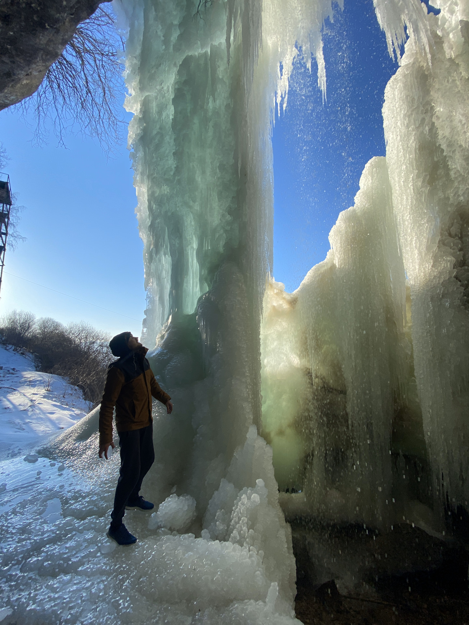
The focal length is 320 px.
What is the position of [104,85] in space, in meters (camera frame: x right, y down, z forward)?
(-1.99, -3.47, 4.88)

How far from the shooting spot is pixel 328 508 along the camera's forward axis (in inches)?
115

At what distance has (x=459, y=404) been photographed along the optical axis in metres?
2.67

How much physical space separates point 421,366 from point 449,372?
0.21m

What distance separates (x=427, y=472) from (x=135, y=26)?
5.90 metres

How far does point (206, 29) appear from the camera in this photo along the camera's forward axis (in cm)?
338

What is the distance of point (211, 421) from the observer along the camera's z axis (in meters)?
2.67

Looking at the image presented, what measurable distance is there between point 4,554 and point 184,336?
7.15ft

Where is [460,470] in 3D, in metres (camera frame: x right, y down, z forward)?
(1.85, 1.30, 2.62)

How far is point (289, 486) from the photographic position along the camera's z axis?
328 cm

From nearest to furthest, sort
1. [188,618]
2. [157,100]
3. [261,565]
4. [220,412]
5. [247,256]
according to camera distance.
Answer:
[188,618], [261,565], [220,412], [247,256], [157,100]

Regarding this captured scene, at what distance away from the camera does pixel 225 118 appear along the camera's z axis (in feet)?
11.2

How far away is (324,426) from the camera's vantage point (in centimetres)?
340

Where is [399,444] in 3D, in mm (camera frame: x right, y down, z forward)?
(1680, 1342, 3252)

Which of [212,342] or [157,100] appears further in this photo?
[157,100]

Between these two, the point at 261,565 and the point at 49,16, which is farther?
the point at 49,16

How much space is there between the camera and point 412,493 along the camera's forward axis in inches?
119

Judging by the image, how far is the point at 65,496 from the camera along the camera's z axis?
229cm

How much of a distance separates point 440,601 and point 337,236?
133 inches

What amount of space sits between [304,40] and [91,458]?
184 inches

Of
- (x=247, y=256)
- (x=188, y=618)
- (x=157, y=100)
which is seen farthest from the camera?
(x=157, y=100)

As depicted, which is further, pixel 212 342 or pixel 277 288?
pixel 277 288

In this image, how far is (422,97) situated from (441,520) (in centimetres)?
398
